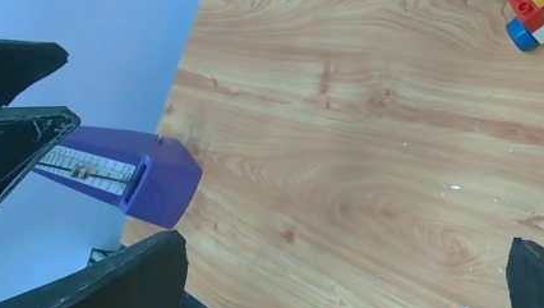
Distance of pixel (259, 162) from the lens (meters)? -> 0.64
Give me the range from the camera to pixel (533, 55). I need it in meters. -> 0.41
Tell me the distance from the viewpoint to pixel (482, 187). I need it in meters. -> 0.41
